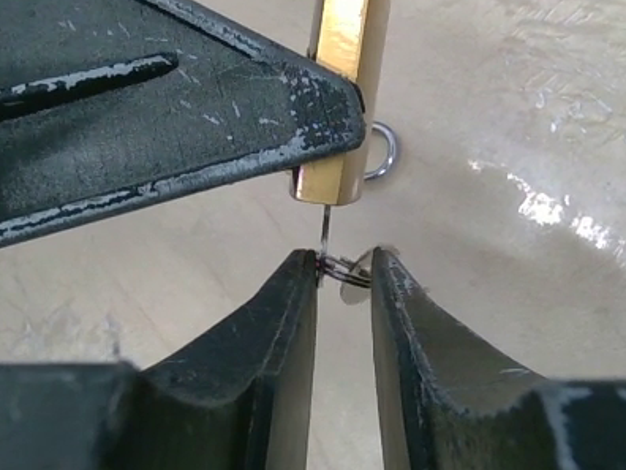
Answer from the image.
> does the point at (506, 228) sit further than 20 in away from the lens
no
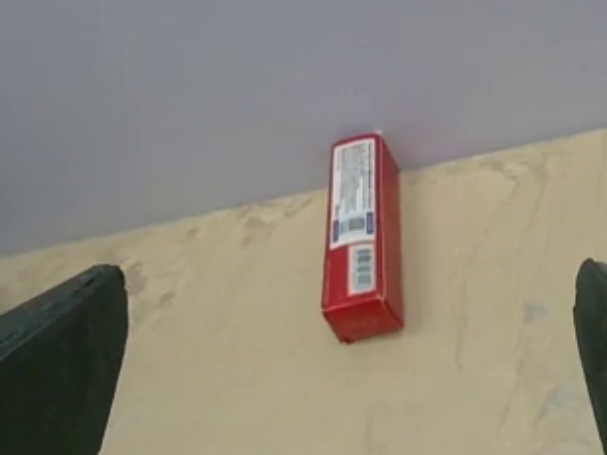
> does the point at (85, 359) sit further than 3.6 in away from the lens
yes
